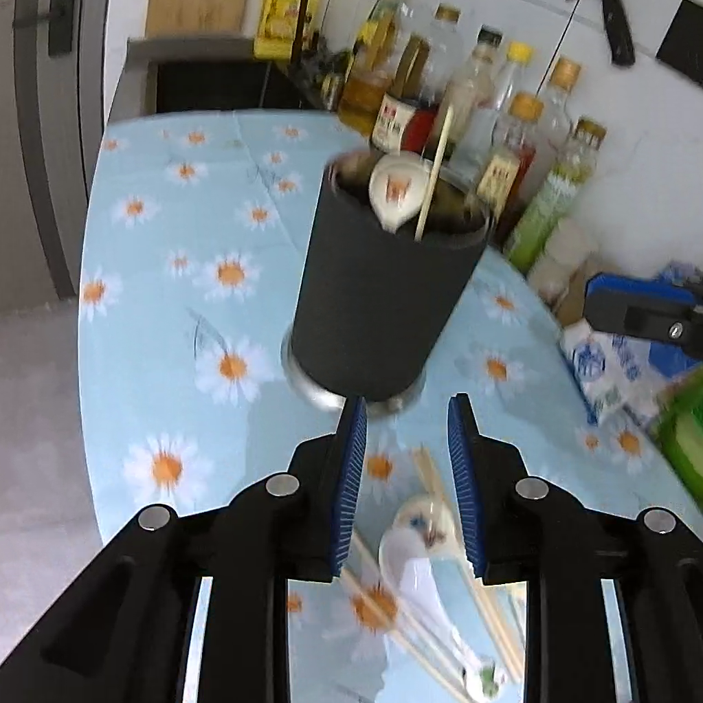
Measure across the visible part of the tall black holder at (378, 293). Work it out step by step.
Real size ≈ 9.6 cm
Edges: (303, 271), (444, 325)
Apparent size = sqrt((444 - 303)^2 + (325 - 271)^2) = 151 px
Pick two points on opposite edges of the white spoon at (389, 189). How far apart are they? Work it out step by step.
Real size ≈ 3.9 cm
Edges: (369, 185), (424, 197)
Apparent size = sqrt((424 - 369)^2 + (197 - 185)^2) = 56 px
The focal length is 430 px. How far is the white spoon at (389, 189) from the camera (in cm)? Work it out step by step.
Depth = focal length * real size / apparent size = 430 * 3.9 / 56 = 29.9 cm
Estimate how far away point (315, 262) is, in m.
0.249
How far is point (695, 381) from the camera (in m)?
0.356
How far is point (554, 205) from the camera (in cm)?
46.0
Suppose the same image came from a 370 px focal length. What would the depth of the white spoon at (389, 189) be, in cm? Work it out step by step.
Depth = focal length * real size / apparent size = 370 * 3.9 / 56 = 25.8 cm
